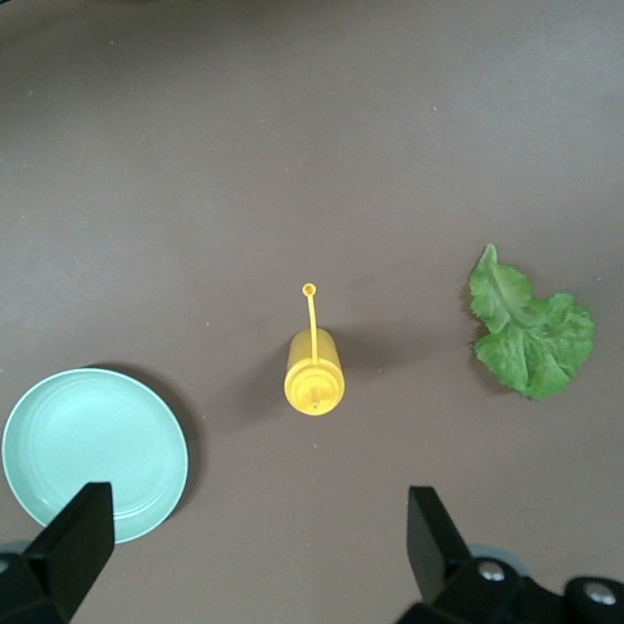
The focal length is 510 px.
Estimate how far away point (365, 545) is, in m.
0.57
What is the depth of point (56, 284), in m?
0.53
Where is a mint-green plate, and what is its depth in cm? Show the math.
Position in the image: (89, 423)
Edges: (5, 431), (187, 473)
Apparent span = √((187 - 5)² + (473 - 431)²) = 187 px
Physical span ≈ 19.7 cm
Distance from the camera = focal length × physical span / apparent span = 510 × 19.7 / 187 = 53.7 cm
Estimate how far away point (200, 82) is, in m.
0.50
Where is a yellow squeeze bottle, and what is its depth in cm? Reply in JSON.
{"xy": [313, 384], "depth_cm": 38.6}
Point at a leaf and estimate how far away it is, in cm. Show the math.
Position in the image: (536, 345)
Edges: (472, 297), (579, 367)
Apparent span = √((579 - 472)² + (367 - 297)²) = 128 px
Physical span ≈ 13.9 cm
Distance from the camera = focal length × physical span / apparent span = 510 × 13.9 / 128 = 55.4 cm
